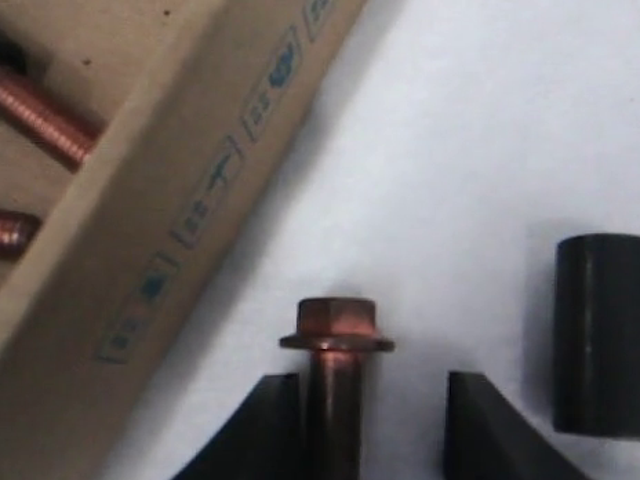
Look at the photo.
**Does the surface at [26, 335] appear closer to the camera than the black sleeve at [608, 335] in this picture?**
yes

**Taking depth into account, what's the distance between the copper bolt at [334, 425] and the black sleeve at [608, 335]? Tell me briefly.**
It comes to 4.9 centimetres.

**Estimate the distance from the camera to the cardboard box at [159, 247]. Tell me briefly.**
The camera is 11.0 centimetres from the cardboard box at [159, 247].

**Is the surface at [244, 454] less than 20 centimetres from the camera?**
yes

**From where the camera stands, is the surface at [240, 233] or the surface at [141, 298] closer? Tell me briefly.**
The closer one is the surface at [141, 298].

**Depth reading at the copper bolt at [334, 425]? Tell me briefly.**
11.4 centimetres.

**Range to the surface at [173, 458]? Tell me briefly.**
Maybe 13.3 centimetres.

